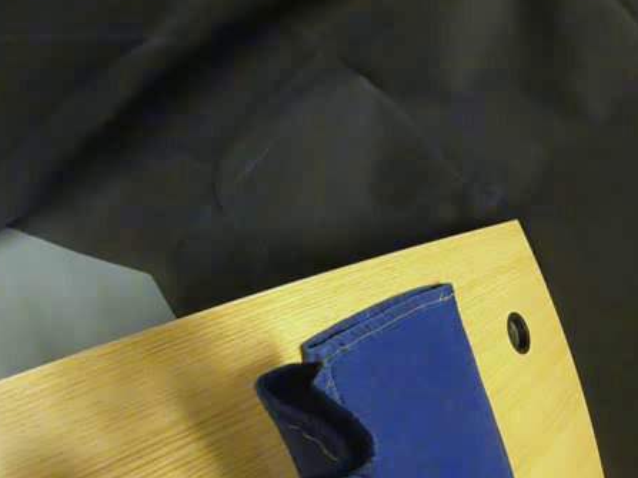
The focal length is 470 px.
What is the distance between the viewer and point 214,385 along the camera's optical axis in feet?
0.930

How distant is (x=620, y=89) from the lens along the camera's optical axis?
0.463 metres

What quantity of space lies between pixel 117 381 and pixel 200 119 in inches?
24.50

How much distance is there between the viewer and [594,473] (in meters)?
0.571

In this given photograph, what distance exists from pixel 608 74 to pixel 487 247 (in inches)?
12.72

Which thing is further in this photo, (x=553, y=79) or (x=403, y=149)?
(x=403, y=149)

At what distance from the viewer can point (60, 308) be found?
3.173 feet

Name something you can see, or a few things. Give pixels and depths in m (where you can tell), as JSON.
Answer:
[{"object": "lifted cuff", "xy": [317, 460]}, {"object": "wooden table", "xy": [83, 460], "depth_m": 0.210}, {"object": "leg", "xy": [433, 447], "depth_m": 0.367}]

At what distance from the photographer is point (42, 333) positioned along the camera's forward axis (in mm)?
909

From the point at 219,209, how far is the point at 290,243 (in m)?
0.175

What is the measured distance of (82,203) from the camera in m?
0.923

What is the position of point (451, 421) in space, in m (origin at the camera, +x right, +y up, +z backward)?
(0.131, -0.196, -0.394)

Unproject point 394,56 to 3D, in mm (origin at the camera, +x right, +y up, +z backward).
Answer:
(111, 325, -648)

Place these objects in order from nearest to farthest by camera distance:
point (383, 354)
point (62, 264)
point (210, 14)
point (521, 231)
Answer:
1. point (383, 354)
2. point (210, 14)
3. point (521, 231)
4. point (62, 264)

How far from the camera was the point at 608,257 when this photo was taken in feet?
1.851

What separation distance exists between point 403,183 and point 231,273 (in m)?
0.448

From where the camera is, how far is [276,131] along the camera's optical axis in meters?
0.783

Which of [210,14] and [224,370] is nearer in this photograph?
[224,370]
